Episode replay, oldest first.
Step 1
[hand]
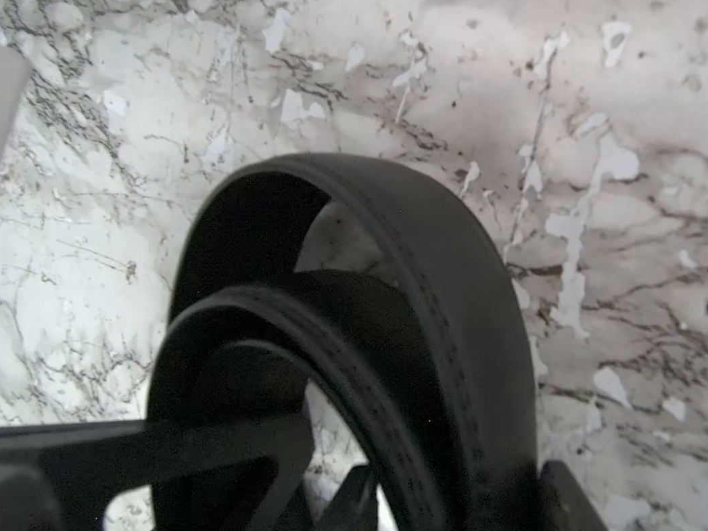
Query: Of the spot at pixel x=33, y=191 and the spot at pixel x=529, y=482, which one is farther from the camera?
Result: spot at pixel x=33, y=191
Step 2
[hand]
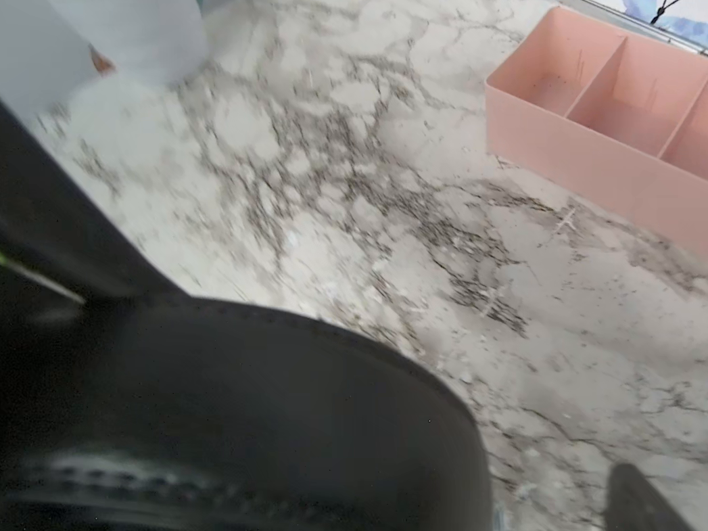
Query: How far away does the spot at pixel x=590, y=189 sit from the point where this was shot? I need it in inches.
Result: 13.2
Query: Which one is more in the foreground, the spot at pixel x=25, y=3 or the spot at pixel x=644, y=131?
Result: spot at pixel x=644, y=131
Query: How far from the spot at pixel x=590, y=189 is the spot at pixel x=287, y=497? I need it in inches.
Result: 13.5
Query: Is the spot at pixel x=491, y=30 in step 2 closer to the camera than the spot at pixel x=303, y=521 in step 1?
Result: no
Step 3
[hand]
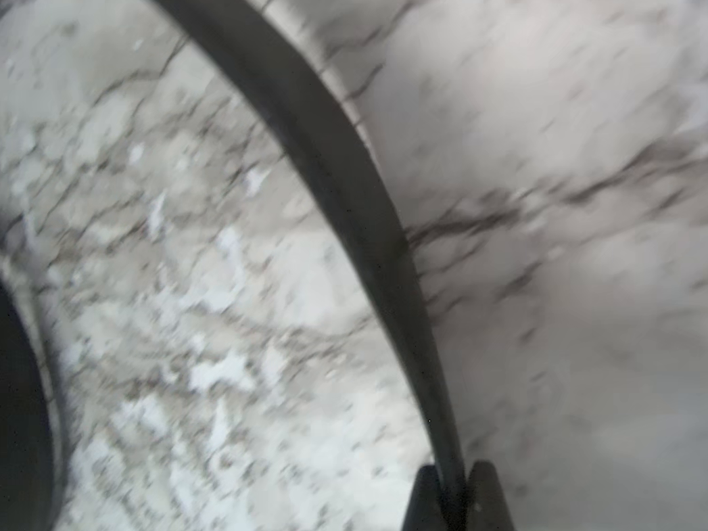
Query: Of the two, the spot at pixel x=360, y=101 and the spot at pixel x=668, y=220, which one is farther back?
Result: spot at pixel x=360, y=101
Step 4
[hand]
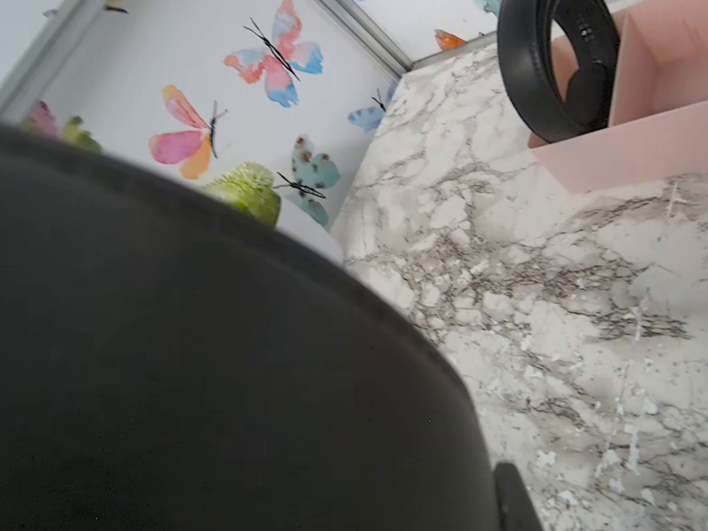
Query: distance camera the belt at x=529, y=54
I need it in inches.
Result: 11.1
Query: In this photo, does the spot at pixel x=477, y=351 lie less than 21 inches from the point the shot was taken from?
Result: yes
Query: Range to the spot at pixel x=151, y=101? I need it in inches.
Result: 25.8
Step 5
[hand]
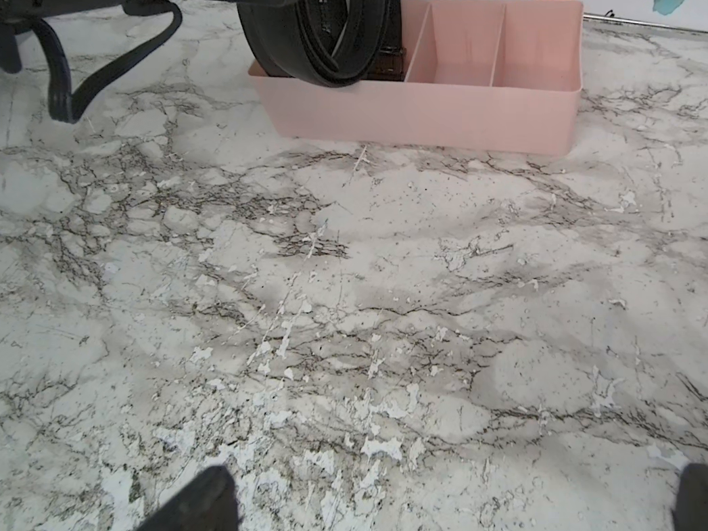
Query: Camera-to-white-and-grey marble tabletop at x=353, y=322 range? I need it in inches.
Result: 13.9
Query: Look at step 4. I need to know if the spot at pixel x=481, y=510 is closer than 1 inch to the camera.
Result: no
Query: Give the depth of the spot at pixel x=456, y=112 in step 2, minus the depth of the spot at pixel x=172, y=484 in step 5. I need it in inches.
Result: 3.8
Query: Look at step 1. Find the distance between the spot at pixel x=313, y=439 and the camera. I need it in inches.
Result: 5.8
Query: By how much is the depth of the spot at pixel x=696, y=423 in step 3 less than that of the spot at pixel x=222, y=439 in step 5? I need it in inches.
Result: 10.2
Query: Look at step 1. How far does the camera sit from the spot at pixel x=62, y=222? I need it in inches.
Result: 8.6
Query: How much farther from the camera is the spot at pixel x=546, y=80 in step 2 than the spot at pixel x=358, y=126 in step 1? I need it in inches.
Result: 10.9
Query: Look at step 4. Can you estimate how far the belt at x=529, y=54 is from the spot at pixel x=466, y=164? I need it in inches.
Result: 9.4
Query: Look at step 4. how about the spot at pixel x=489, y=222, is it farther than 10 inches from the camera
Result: yes
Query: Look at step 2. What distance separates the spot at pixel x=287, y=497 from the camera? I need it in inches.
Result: 2.7
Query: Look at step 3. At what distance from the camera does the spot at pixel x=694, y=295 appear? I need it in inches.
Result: 3.0
